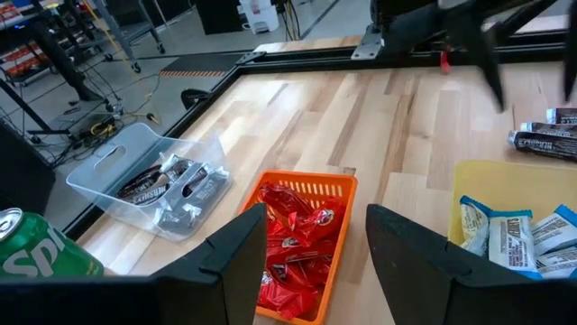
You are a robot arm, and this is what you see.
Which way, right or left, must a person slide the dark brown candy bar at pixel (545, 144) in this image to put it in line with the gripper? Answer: left
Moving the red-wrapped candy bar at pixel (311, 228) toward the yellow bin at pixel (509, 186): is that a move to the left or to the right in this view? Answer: right
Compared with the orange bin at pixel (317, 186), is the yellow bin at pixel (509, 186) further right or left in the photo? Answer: right
